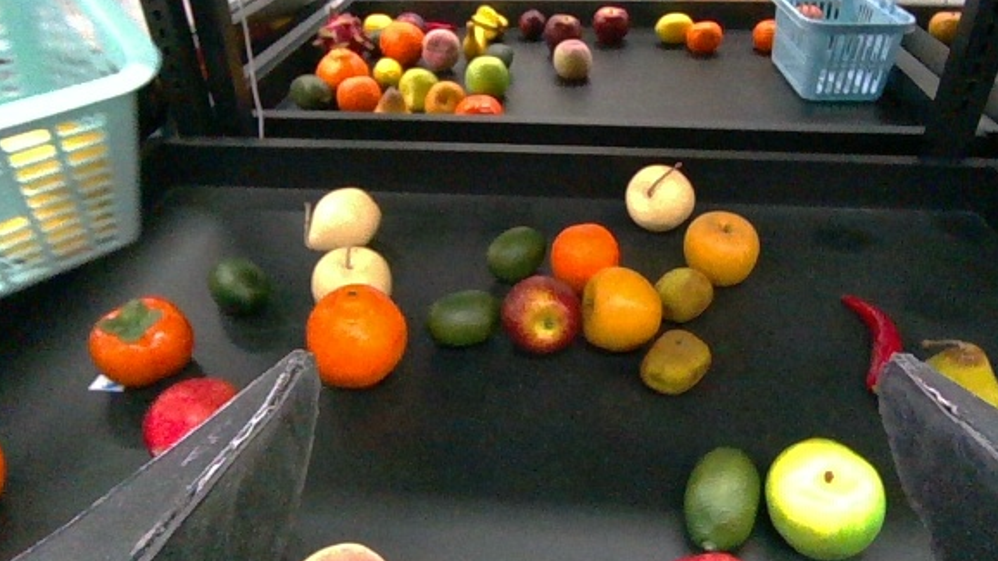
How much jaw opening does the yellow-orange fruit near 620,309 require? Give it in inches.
3.3 inches
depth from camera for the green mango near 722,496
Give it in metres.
0.520 metres
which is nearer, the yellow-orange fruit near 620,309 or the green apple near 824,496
the green apple
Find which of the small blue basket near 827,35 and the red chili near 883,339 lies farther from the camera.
the small blue basket
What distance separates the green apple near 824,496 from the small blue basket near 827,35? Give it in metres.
1.096 metres
